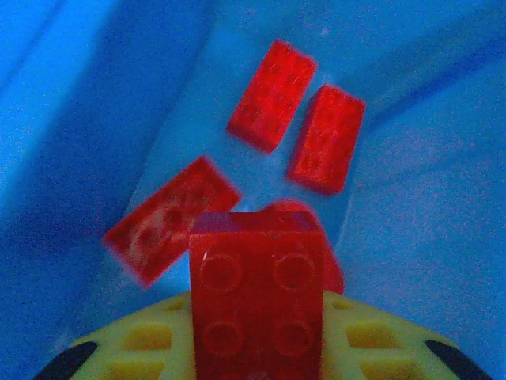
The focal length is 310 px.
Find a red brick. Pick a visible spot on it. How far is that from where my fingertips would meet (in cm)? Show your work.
Where the fingertips would meet: pixel (258, 308), depth ≈ 9.3 cm
Red brick: pixel (257, 305), depth ≈ 6.2 cm
Forward = object depth - fingertip depth = 6.2 - 9.3 = -3.1 cm
Right of the fingertips ≈ -0.1 cm
Down from the fingertips ≈ -1.2 cm
Distance = sqrt(forward^2 + right^2 + down^2) = sqrt((-3.1)^2 + (-0.1)^2 + (-1.2)^2) = 3.3 cm
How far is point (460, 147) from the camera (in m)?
0.13
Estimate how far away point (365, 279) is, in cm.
15.2
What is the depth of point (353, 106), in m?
0.20
